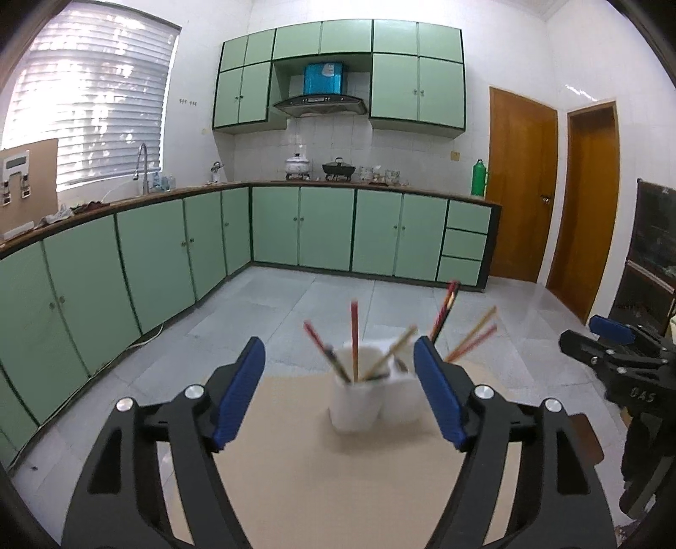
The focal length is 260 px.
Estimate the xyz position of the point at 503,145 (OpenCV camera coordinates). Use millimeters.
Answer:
(1636, -1308, 1968)

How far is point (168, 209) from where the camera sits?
1191mm

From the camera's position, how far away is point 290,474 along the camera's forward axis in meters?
0.255

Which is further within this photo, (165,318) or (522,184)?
(522,184)

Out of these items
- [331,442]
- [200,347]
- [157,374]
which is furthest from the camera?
[200,347]

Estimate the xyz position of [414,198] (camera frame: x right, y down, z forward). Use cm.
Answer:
(56.8, -59.4, 186.7)

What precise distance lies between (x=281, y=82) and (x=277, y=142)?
676 millimetres

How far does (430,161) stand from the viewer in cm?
221.2

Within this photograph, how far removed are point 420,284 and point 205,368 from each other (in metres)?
1.724

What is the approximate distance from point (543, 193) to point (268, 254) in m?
2.918

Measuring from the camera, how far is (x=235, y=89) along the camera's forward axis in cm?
185.1

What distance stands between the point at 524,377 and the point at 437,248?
3.980 feet

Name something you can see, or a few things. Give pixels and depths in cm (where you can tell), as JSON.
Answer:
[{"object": "beige table", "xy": [338, 485], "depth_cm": 24.6}, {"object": "white utensil holder", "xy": [352, 405], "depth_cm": 29.0}, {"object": "dark cabinet", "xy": [650, 261]}]

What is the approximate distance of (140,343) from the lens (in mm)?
1108

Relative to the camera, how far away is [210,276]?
1.690 metres

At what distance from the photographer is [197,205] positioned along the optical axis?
1436 millimetres

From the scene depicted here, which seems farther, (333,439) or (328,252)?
(328,252)

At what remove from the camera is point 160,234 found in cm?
117.0
